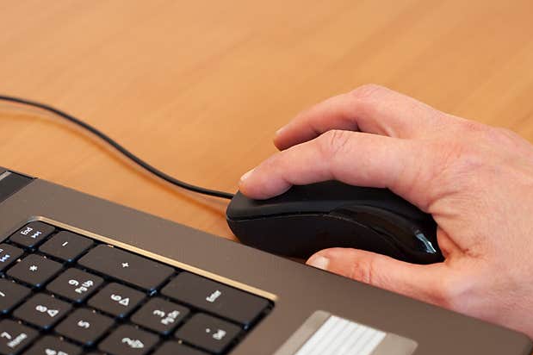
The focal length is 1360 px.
How long is the gold trim strip from one end to the other (centimeters)? Round it. Spell it out. Answer: Nine centimetres
